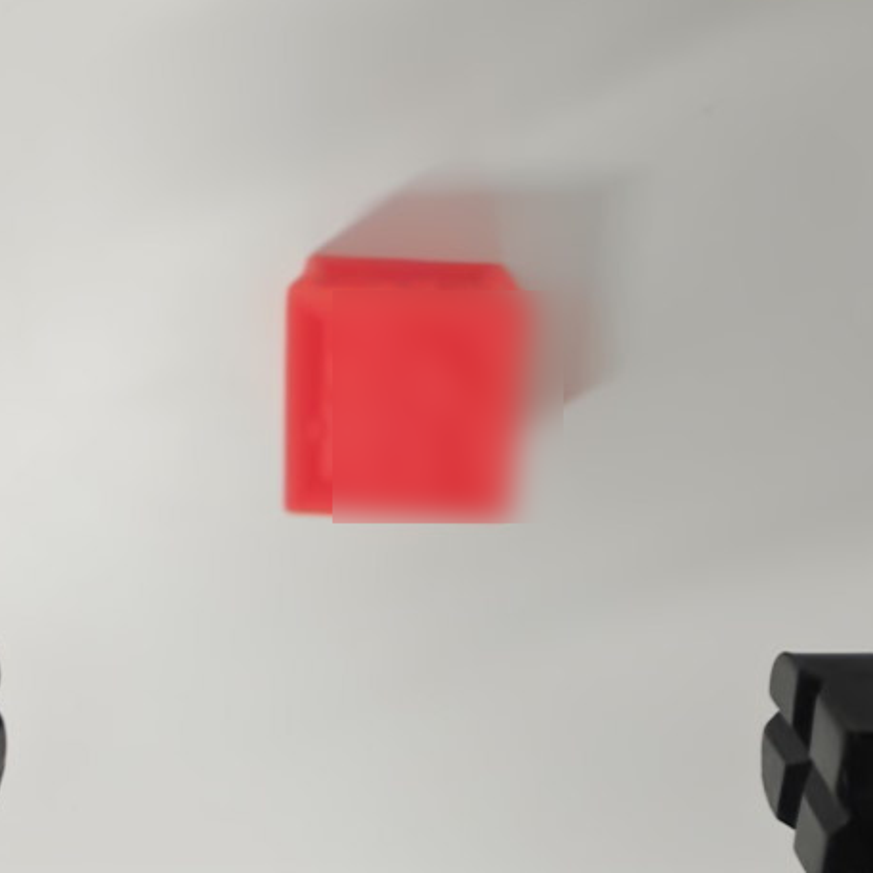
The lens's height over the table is 0.26 metres.
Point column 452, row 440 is 0.05 metres above the table.
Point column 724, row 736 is 0.00 metres above the table.
